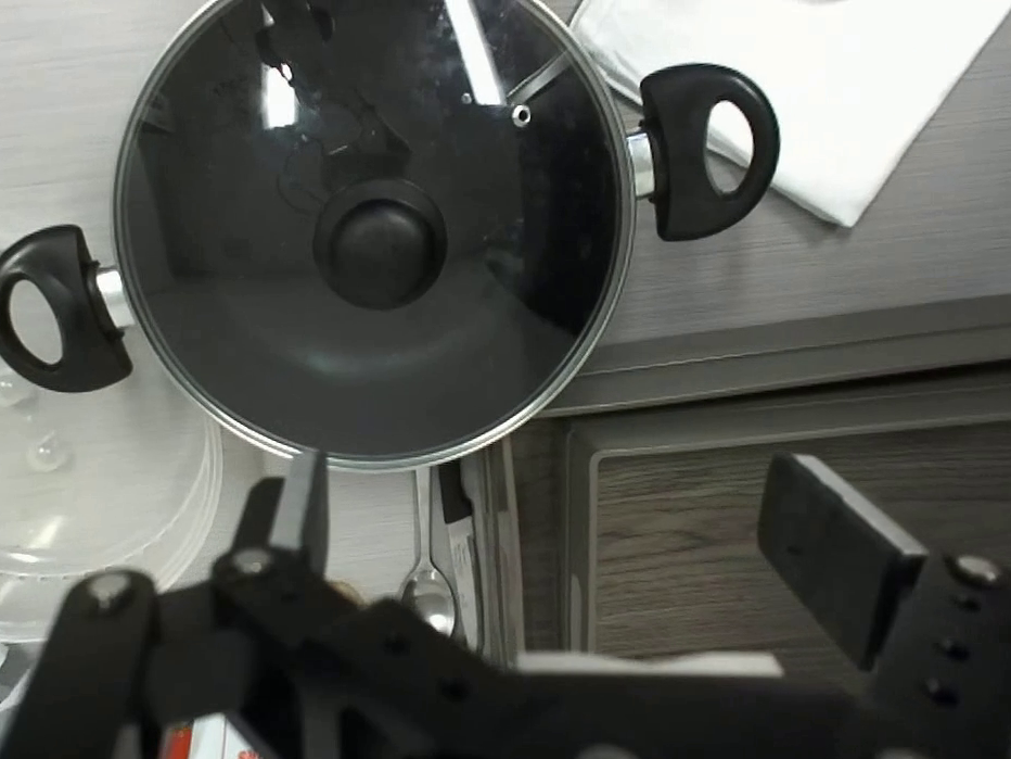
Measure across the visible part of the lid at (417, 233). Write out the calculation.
Real size ≈ 24.2 cm
Edges: (117, 233), (630, 233)
Apparent size = 630 - 117 = 513 px
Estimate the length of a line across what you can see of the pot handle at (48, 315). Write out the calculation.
Real size ≈ 7.5 cm
Edges: (22, 239), (74, 391)
Apparent size = sqrt((74 - 22)^2 + (391 - 239)^2) = 161 px
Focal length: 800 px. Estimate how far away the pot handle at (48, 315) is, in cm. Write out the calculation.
Depth = focal length * real size / apparent size = 800 * 7.5 / 161 = 37.3 cm
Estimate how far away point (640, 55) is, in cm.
45.0
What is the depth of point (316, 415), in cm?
40.6
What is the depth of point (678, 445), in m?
0.41
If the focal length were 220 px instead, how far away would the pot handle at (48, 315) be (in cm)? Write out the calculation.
Depth = focal length * real size / apparent size = 220 * 7.5 / 161 = 10.2 cm
